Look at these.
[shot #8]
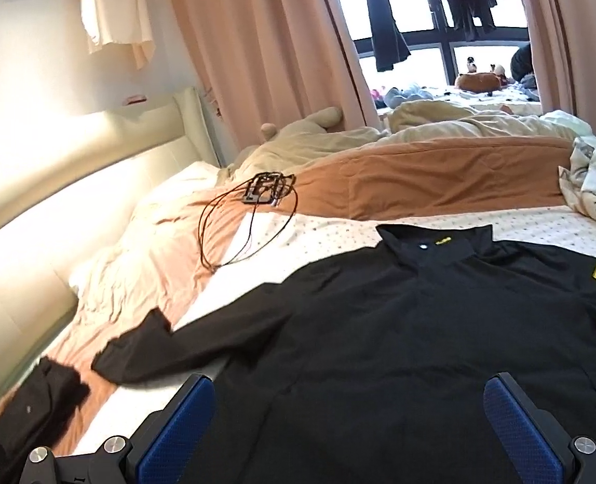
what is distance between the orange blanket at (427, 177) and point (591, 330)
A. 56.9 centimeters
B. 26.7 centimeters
A
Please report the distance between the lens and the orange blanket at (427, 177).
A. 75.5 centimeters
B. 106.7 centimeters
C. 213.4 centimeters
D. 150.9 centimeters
A
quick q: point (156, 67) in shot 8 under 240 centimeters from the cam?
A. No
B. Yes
B
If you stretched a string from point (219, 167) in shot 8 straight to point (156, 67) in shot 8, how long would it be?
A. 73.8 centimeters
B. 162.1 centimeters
A
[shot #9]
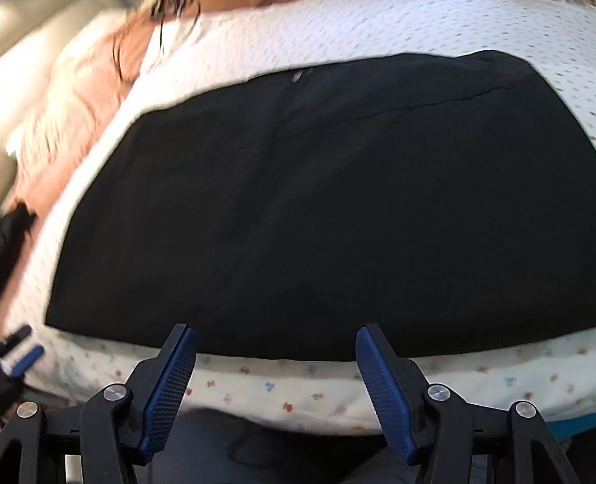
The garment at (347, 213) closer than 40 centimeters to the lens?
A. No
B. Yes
B
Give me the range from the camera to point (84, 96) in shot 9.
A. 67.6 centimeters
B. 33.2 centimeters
A
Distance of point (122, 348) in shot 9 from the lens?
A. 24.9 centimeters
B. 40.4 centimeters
A
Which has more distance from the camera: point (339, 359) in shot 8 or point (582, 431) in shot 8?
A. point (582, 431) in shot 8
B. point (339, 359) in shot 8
B
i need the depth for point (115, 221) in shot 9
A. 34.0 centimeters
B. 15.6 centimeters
A
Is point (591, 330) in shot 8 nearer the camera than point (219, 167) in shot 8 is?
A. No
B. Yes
B
